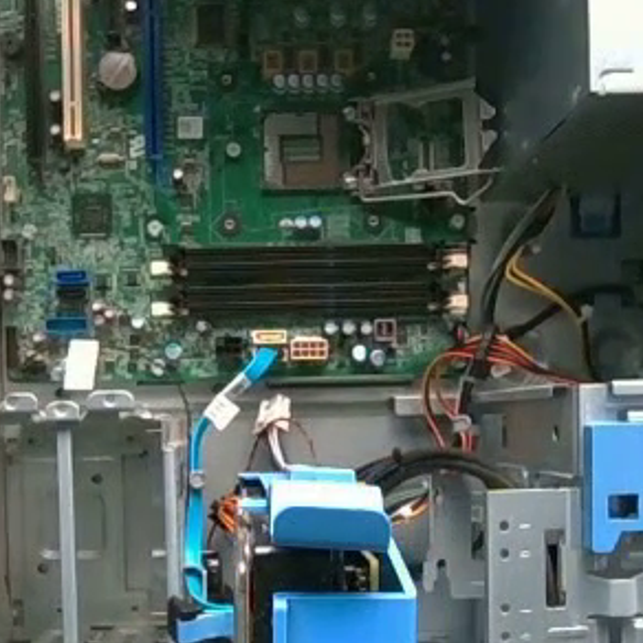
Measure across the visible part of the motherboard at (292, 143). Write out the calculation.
True span: about 24.8 cm
Endpoints: (0, 146), (489, 142)
Apparent span = sqrt((489 - 0)^2 + (146 - 142)^2) = 489 px
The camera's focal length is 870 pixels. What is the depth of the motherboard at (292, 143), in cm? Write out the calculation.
Distance from the camera = focal length * true span / apparent span = 870 * 24.8 / 489 = 44.1 cm
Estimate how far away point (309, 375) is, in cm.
45.8
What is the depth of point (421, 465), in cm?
41.1
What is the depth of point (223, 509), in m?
0.429
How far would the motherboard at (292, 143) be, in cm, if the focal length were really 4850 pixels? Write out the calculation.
Distance from the camera = focal length * true span / apparent span = 4850 * 24.8 / 489 = 246.0 cm
